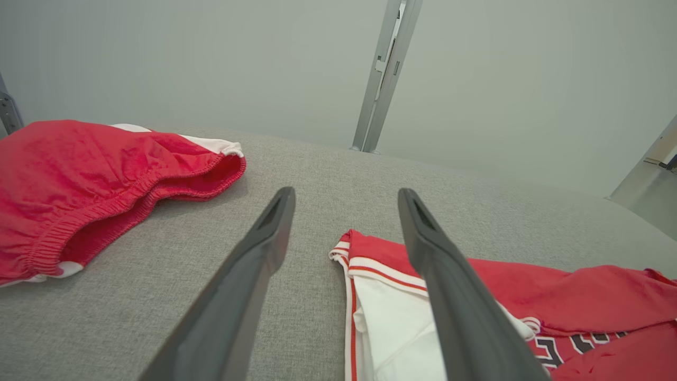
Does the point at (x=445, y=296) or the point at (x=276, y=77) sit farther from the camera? The farther one is the point at (x=276, y=77).
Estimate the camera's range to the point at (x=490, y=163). 858 millimetres or so.
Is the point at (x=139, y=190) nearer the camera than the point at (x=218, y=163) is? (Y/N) Y
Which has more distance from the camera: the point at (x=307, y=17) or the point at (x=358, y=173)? The point at (x=307, y=17) sits farther back.
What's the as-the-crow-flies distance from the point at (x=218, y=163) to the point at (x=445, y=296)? It comes to 256 millimetres.
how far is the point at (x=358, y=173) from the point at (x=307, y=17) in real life Close to 468 millimetres.
